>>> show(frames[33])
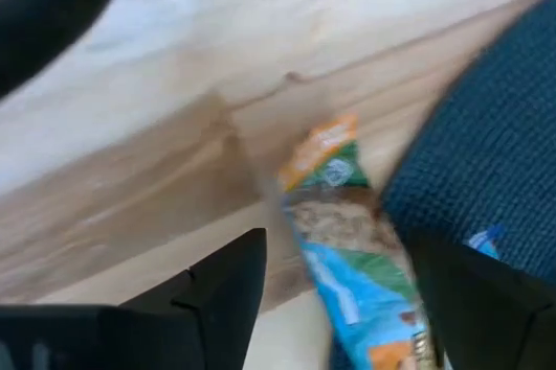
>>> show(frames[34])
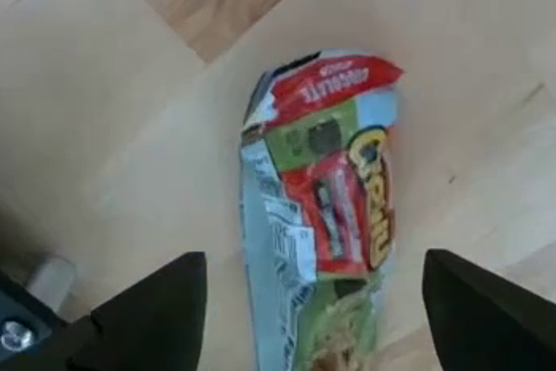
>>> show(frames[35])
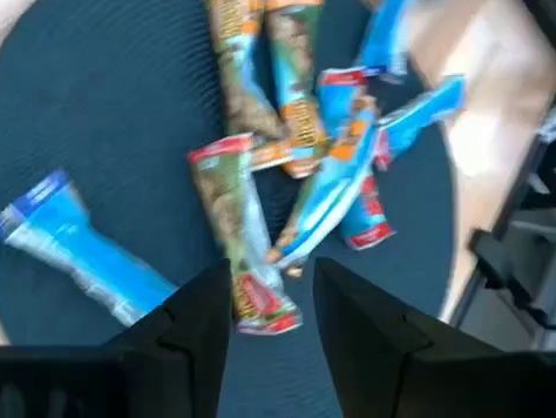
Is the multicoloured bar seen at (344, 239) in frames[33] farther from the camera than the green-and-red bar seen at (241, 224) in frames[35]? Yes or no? No
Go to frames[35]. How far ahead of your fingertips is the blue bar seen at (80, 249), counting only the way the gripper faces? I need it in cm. 8.6 centimeters
